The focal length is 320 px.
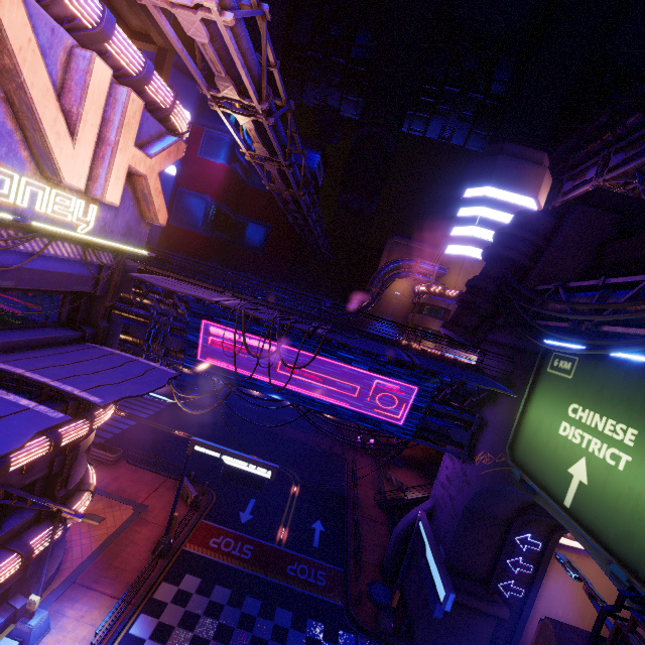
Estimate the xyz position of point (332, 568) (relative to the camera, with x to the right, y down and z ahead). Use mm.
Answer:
(649, 16714, 21875)

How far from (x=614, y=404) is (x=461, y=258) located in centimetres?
3354

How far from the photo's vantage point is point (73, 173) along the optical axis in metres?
8.54

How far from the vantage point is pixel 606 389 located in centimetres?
1049

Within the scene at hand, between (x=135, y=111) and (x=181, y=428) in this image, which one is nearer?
(x=135, y=111)

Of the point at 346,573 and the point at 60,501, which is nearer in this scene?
the point at 60,501

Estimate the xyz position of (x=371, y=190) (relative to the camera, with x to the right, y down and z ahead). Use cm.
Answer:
(796, -2141, 5250)

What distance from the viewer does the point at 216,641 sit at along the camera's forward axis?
51.2 feet

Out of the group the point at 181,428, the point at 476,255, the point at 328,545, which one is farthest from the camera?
the point at 476,255

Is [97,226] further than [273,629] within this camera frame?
No

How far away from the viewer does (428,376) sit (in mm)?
17000

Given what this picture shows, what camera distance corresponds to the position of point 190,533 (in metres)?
21.3

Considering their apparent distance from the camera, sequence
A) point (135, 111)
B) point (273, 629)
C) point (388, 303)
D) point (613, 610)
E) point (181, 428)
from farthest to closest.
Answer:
point (388, 303), point (181, 428), point (273, 629), point (135, 111), point (613, 610)

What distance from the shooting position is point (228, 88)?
12.3 meters

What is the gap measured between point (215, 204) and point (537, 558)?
49.7 metres

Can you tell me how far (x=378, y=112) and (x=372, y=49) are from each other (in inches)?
656

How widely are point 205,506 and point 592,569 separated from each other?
24.7 m

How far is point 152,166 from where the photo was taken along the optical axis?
11.3 m

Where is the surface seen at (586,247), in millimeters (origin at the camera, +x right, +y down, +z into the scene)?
(14531, -4140, 17781)

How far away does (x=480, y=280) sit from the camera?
19.0m

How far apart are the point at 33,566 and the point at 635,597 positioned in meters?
20.3

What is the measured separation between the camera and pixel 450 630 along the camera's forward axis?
58.9 feet

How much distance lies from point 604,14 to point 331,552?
77.7 metres
